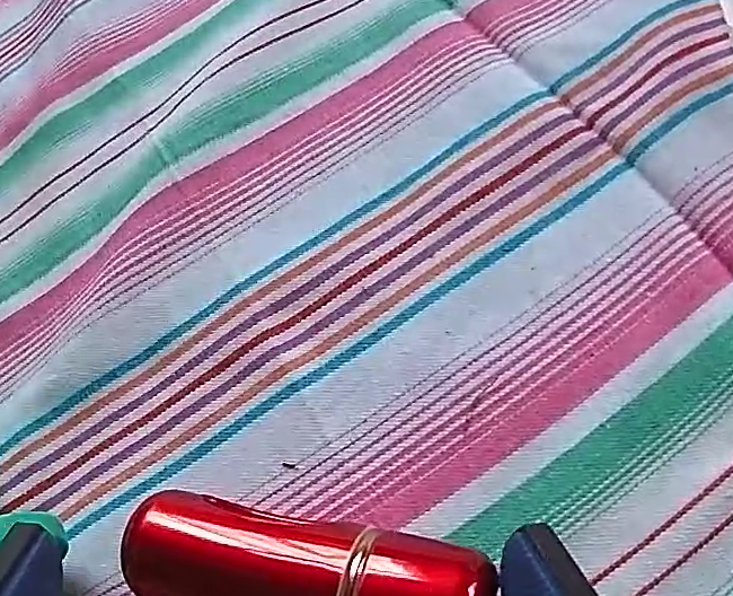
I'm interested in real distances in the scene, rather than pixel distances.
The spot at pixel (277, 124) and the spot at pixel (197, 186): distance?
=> 2.9 centimeters
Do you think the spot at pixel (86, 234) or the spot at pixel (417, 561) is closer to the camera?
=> the spot at pixel (417, 561)
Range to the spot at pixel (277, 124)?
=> 19.3 centimeters
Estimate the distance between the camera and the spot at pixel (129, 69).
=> 21.8 centimeters
